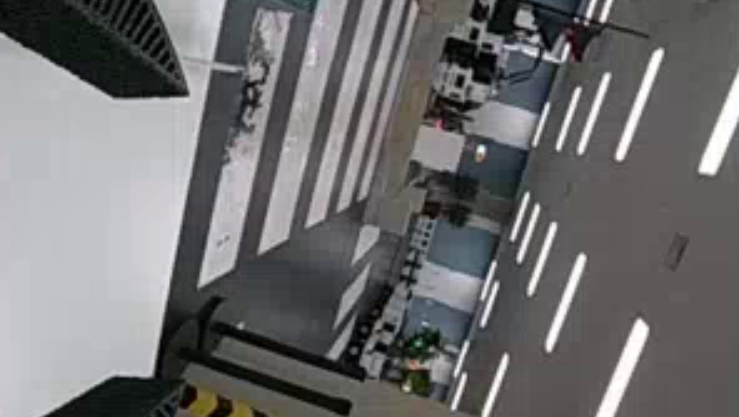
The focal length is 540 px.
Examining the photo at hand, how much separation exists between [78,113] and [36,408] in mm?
287

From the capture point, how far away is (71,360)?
0.54m

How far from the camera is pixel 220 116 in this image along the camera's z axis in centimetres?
236.7

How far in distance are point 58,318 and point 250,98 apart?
2.21 metres

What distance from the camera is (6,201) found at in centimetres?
41.3

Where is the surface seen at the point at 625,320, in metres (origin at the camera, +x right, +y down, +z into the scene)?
(2.120, 0.932, 4.382)

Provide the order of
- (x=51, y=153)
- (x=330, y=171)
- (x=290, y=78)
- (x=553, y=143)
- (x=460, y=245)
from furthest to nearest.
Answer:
(x=460, y=245) → (x=553, y=143) → (x=330, y=171) → (x=290, y=78) → (x=51, y=153)

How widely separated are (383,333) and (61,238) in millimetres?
10173

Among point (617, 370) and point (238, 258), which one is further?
point (617, 370)

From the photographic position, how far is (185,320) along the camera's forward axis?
261.0cm

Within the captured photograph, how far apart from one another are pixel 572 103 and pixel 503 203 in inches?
187.36

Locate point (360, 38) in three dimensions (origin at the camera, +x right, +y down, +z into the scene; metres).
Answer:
(-0.063, -1.291, 4.200)

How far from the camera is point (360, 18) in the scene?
3.98 meters

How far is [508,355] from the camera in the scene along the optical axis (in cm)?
868.5

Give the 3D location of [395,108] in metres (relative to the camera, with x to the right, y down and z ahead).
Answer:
(0.322, -1.202, 6.622)

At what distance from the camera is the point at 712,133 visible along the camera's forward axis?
3940mm

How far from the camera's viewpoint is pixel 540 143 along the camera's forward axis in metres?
13.31

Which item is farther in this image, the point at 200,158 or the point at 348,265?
the point at 348,265

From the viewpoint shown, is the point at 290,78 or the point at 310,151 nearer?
the point at 290,78

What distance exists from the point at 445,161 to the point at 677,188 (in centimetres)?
504.5

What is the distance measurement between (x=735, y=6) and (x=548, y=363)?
4046 millimetres

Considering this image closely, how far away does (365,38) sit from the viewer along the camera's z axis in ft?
14.13

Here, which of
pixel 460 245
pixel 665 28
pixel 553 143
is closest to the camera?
pixel 665 28
